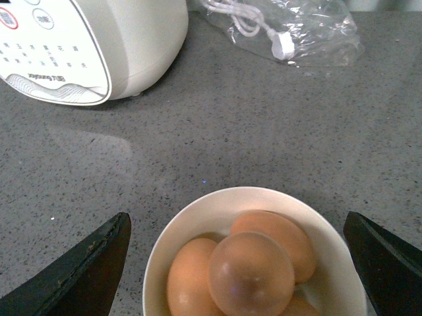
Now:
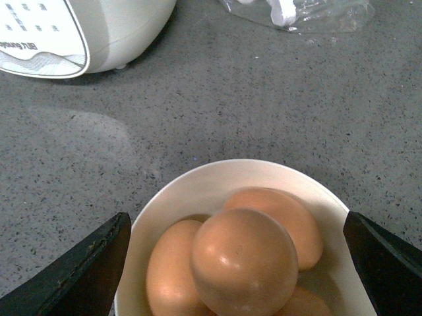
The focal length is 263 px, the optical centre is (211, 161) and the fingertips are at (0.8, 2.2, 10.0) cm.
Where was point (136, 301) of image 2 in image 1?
[160, 309]
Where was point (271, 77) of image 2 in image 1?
[272, 107]
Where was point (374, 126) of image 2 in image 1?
[363, 154]
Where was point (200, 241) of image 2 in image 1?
[215, 259]
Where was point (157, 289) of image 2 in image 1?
[178, 297]
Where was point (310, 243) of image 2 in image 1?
[305, 260]
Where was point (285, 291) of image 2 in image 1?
[284, 299]
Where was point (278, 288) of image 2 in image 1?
[279, 297]
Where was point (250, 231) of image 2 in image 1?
[256, 251]
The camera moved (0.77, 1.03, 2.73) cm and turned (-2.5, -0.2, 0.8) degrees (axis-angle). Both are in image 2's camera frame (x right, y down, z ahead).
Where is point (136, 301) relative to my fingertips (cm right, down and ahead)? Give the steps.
Same point in image 1: (160, 309)
Lens distortion: small
Without the rotation = (160, 309) rotated by (2.5, 0.2, -0.8) degrees = (164, 295)
Parallax in x = 164 - 136 = 28 px
Pixels from centre = 164 - 211 = -47 px
Depth = (focal length * move right - pixels from centre * move ahead) / parallax = (263 * 0.77 - (-47) * 2.73) / 28 = (202.51 - (-128.31)) / 28 = 330.82 / 28 = 11.8 cm
Right of the camera = (x - centre x) * depth / focal length = (136 - 211) * 11.8 / 263 = -3.4 cm
Down from the camera = (y - centre y) * depth / focal length = (301 - 161) * 11.8 / 263 = 6.3 cm
Offset = (right, down, depth) - fingertips = (-3.4, 6.3, 11.8) - (0.8, 2.2, 10.0) = (-4.2, 4.1, 1.8) cm
Between the fingers? no
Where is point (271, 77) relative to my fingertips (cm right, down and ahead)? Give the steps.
Same point in image 1: (272, 107)
Lens distortion: small
Without the rotation = (272, 107) rotated by (2.5, 0.2, -0.8) degrees = (273, 94)
Parallax in y = 94 - 77 = 17 px
Pixels from centre = 94 - 161 = -67 px
Depth = (focal length * move down - pixels from centre * move ahead) / parallax = (263 * 1.03 - (-67) * 2.73) / 17 = (270.89 - (-182.91)) / 17 = 453.8 / 17 = 26.7 cm
Right of the camera = (x - centre x) * depth / focal length = (271 - 211) * 26.7 / 263 = 6.1 cm
Down from the camera = (y - centre y) * depth / focal length = (77 - 161) * 26.7 / 263 = -8.5 cm
Offset = (right, down, depth) - fingertips = (6.1, -8.5, 26.7) - (0.8, 2.2, 10.0) = (5.3, -10.7, 16.7) cm
Between the fingers? no
